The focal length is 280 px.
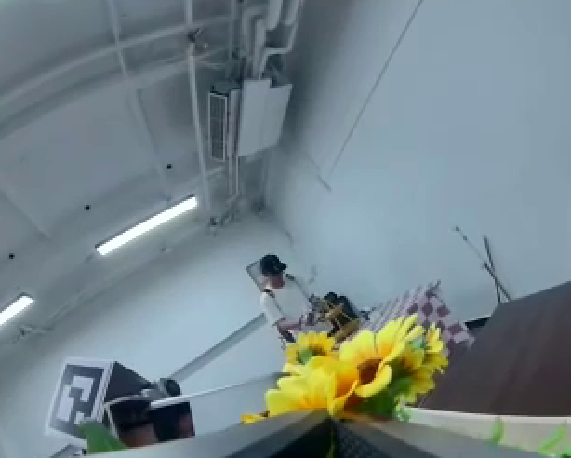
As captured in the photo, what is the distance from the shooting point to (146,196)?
10.881ft

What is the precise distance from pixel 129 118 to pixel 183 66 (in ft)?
2.315

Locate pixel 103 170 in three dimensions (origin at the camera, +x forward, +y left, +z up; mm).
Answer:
(2669, 1836, 614)

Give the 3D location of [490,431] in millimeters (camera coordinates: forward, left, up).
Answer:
(170, -178, -178)

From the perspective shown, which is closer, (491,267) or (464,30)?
(464,30)

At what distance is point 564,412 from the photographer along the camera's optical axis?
0.202m

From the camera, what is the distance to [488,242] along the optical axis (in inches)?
63.78

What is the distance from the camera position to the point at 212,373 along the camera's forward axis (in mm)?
3567

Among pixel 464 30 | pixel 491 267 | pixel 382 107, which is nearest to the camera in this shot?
pixel 464 30

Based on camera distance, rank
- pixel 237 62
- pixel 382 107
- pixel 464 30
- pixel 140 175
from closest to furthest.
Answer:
1. pixel 464 30
2. pixel 382 107
3. pixel 237 62
4. pixel 140 175

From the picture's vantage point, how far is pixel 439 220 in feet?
6.286

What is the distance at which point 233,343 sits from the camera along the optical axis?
376.1 cm

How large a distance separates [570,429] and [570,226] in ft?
5.547

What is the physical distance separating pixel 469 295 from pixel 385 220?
98.0cm

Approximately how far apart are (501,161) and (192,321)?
3947 mm

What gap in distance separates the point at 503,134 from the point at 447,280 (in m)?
1.288

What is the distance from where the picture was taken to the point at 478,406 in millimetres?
349

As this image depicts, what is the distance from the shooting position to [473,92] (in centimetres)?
131.5

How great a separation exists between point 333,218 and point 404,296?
1.632m

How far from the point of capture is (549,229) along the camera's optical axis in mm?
1208

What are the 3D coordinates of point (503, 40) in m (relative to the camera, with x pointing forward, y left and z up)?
(1.040, -1.037, 1.002)

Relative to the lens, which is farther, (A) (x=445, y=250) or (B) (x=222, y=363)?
(B) (x=222, y=363)

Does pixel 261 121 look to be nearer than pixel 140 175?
Yes
